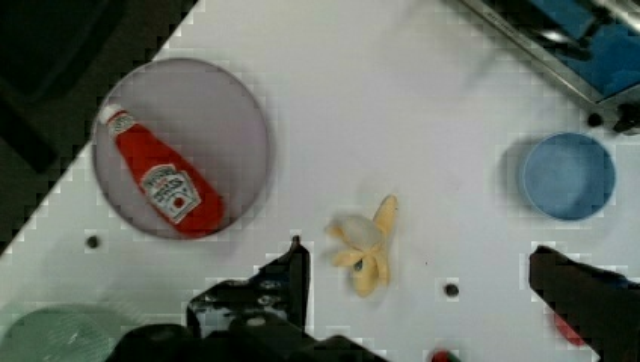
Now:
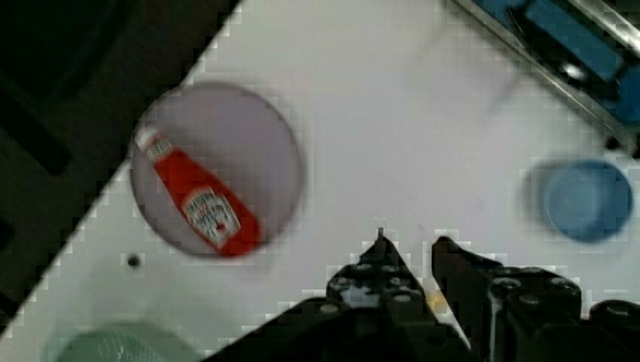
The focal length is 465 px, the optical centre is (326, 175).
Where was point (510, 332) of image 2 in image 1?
on the gripper
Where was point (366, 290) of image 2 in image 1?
on the gripper
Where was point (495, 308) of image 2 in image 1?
on the gripper
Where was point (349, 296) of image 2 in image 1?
on the gripper
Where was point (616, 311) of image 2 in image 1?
on the gripper
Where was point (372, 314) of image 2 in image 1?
on the gripper
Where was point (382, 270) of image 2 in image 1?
on the gripper
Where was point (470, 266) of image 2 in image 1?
on the gripper
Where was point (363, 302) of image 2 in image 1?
on the gripper
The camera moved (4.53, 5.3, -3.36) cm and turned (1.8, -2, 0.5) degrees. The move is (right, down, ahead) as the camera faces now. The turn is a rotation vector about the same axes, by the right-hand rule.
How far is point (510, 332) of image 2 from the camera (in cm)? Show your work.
Match in image 1: it moves with the camera, so can't triangulate
Depth by eye ≈ 11.2 cm
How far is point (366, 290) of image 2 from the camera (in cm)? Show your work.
Match in image 1: it moves with the camera, so can't triangulate
Depth by eye ≈ 12.0 cm
